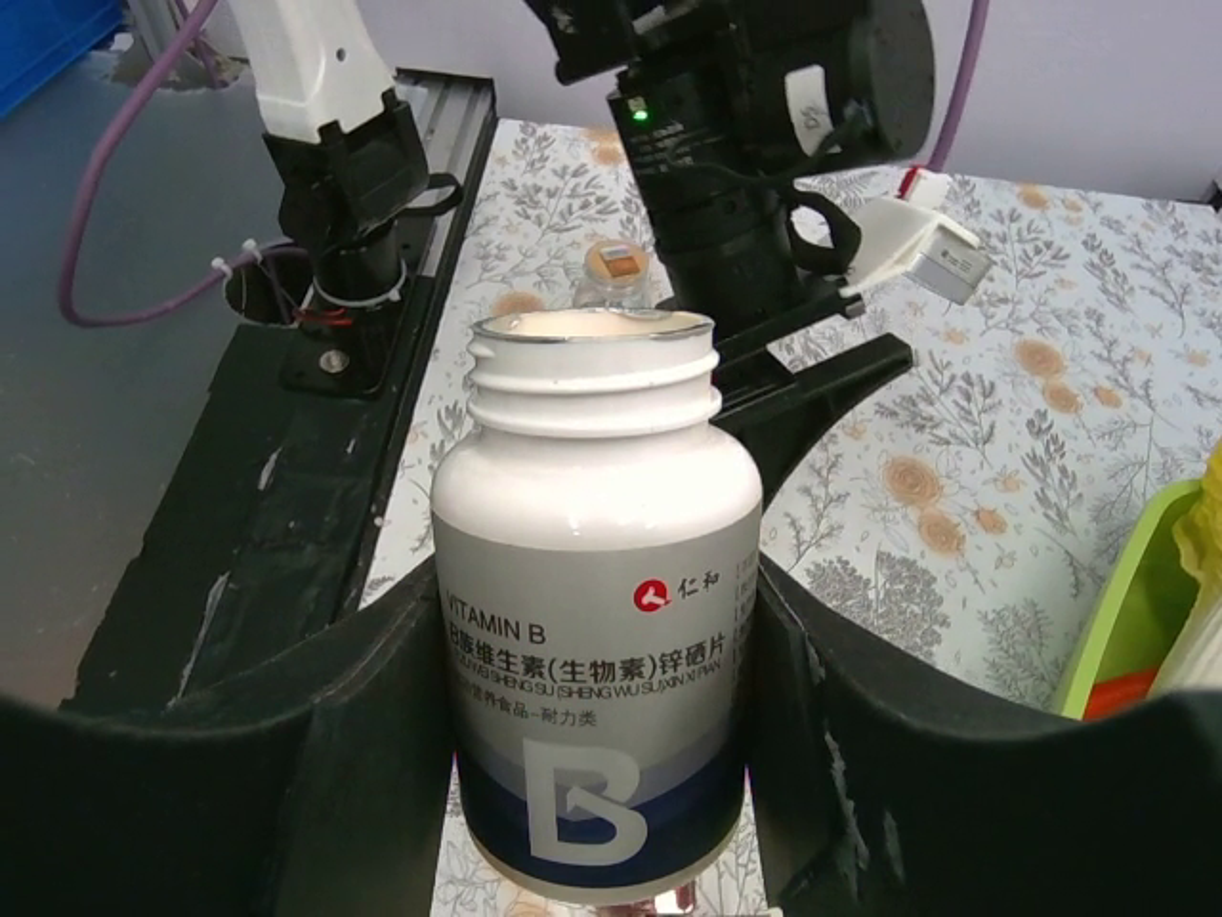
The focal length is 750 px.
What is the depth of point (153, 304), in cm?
53.5
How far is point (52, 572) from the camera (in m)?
0.412
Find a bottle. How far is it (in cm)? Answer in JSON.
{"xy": [596, 514], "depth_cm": 9.4}
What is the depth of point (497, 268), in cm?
58.5
